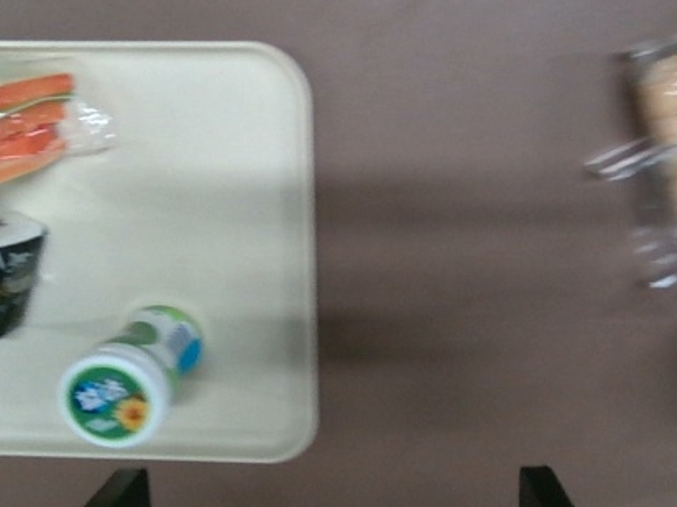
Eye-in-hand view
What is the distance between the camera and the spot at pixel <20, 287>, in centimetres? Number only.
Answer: 39.4
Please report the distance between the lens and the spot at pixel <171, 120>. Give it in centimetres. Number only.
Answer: 38.0
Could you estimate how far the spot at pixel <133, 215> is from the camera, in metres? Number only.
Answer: 0.398
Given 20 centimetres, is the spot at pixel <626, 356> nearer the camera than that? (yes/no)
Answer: no
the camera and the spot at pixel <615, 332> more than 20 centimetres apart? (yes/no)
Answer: yes
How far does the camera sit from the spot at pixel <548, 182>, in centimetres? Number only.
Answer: 37.0
